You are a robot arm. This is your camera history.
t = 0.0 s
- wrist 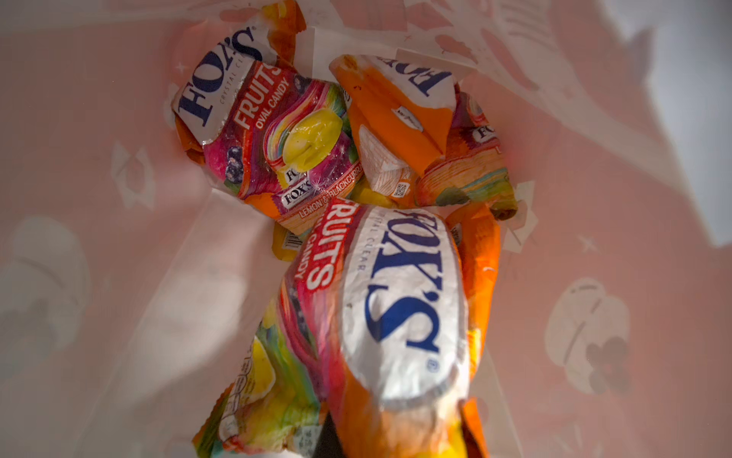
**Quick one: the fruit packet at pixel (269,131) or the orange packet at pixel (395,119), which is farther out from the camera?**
the fruit packet

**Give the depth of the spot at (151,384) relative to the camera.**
154 mm

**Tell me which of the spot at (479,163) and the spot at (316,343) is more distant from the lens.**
the spot at (479,163)

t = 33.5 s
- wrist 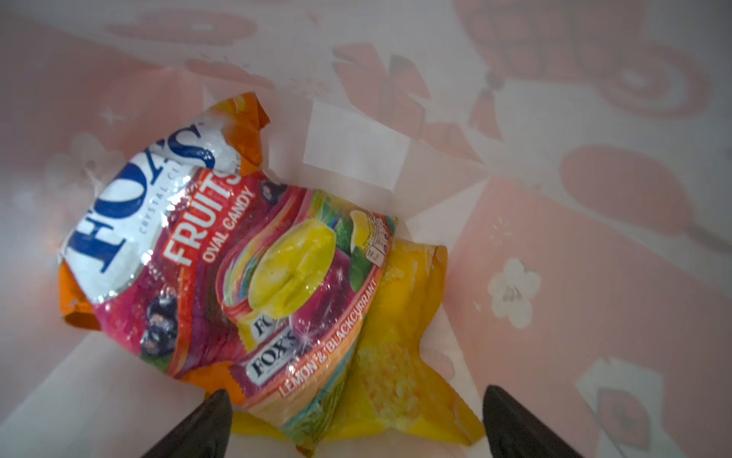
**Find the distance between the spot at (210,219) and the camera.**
118 mm

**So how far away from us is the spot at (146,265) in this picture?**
111 mm

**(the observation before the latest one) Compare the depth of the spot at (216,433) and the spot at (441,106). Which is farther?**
the spot at (441,106)

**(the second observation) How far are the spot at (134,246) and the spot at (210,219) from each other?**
31 mm

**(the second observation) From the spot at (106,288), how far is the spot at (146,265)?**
16 mm

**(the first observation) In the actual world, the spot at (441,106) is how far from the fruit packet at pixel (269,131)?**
102 mm

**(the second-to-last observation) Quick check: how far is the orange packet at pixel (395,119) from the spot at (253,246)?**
140 mm

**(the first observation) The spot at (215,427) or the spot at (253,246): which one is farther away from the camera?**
the spot at (253,246)

